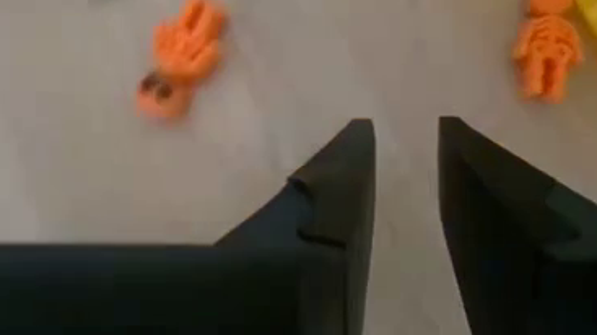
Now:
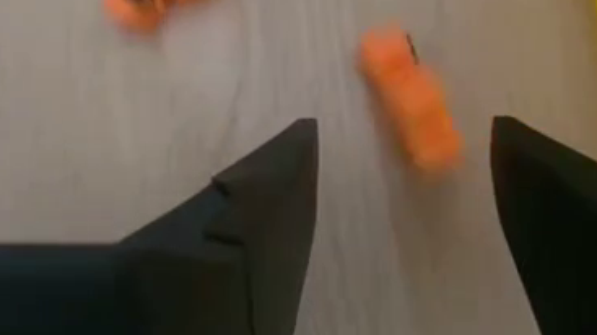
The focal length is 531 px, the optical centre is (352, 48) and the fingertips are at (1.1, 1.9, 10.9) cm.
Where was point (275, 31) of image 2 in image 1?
[283, 77]
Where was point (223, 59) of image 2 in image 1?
[248, 116]
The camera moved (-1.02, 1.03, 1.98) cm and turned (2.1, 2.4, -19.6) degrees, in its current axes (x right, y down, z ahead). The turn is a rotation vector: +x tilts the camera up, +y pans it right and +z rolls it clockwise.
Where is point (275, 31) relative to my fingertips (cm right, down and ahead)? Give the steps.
Match in image 1: (283, 77)
Lens distortion: small
With the camera's turn undone = (283, 77) rotated by (-2.1, -2.4, 19.6) degrees = (251, 68)
Parallax in y = 68 − 31 = 37 px
Pixels from centre = 68 − 48 = 20 px
Depth = (focal length × move down − pixels from centre × move ahead) / parallax = (531 × 1.03 − 20 × 1.98) / 37 = (546.93 − 39.6) / 37 = 507.33 / 37 = 13.7 cm
Right of the camera = (x − centre x) × depth / focal length = (275 − 352) × 13.7 / 531 = -2.0 cm
Down from the camera = (y − centre y) × depth / focal length = (31 − 48) × 13.7 / 531 = -0.4 cm
Offset = (right, down, depth) − fingertips = (-2.0, -0.4, 13.7) − (1.1, 1.9, 10.9) = (-3.1, -2.3, 2.8) cm
Between the fingers? no
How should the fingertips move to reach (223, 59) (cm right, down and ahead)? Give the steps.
Match in image 1: (248, 116)
Lens distortion: small
With the camera's turn undone = (248, 116) rotated by (-2.1, -2.4, 19.6) degrees = (204, 93)
Parallax in y = 93 − 59 = 34 px
Pixels from centre = 93 − 48 = 45 px
Depth = (focal length × move down − pixels from centre × move ahead) / parallax = (531 × 1.03 − 45 × 1.98) / 34 = (546.93 − 89.1) / 34 = 457.83 / 34 = 13.5 cm
Right of the camera = (x − centre x) × depth / focal length = (223 − 352) × 13.5 / 531 = -3.3 cm
Down from the camera = (y − centre y) × depth / focal length = (59 − 48) × 13.5 / 531 = 0.3 cm
Offset = (right, down, depth) − fingertips = (-3.3, 0.3, 13.5) − (1.1, 1.9, 10.9) = (-4.4, -1.6, 2.6) cm
Between the fingers? no
